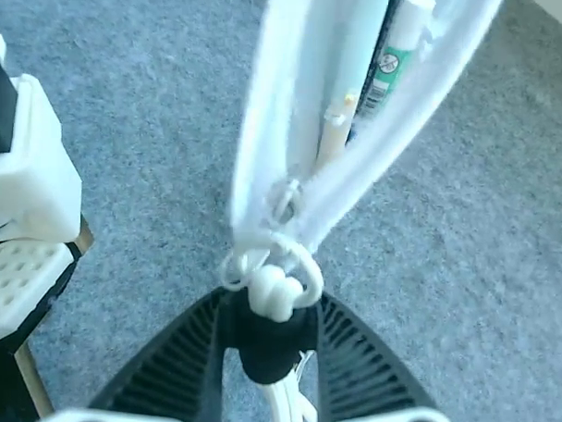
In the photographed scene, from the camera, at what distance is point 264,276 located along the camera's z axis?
0.363 ft

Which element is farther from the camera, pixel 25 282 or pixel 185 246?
pixel 185 246

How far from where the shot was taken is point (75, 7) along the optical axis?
34.3 centimetres

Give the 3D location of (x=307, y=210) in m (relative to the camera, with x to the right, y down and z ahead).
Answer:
(0.007, 0.000, 0.112)

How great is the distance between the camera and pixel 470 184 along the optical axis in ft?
1.019

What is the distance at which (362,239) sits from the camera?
0.276m

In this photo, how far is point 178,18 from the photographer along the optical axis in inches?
13.96

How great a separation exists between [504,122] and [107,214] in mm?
318

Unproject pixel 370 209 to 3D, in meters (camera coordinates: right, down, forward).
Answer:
(0.062, -0.001, 0.288)

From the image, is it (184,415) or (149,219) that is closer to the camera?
(184,415)

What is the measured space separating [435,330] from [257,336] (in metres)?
0.178

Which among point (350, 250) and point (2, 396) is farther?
point (350, 250)

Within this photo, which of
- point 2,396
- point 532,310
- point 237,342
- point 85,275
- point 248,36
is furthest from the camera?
point 248,36

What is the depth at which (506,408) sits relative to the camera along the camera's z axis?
235mm

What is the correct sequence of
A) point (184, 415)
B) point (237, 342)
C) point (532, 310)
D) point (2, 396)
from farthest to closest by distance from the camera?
1. point (532, 310)
2. point (2, 396)
3. point (237, 342)
4. point (184, 415)

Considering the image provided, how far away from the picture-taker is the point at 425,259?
275 millimetres

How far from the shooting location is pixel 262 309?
109 mm

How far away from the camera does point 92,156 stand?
0.280 meters

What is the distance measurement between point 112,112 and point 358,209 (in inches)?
7.33

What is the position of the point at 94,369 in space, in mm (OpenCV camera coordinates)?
(-97, 82, 221)

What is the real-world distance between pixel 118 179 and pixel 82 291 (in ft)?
0.248

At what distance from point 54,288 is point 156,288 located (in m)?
0.053

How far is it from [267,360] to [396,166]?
226 millimetres
